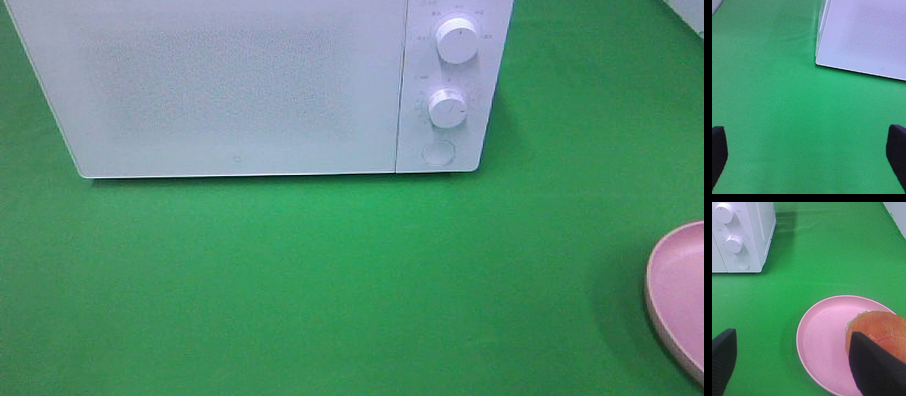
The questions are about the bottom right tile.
* **lateral correction for the burger at pixel [883, 336]:** right
* **the burger at pixel [883, 336] forward separation from the fingertips along the tool axis:** 14 centimetres
* **forward gap from fingertips along the tool axis to the pink plate at pixel [827, 339]:** 23 centimetres
* **gripper lateral delta to the pink plate at pixel [827, 339]:** 7 centimetres right
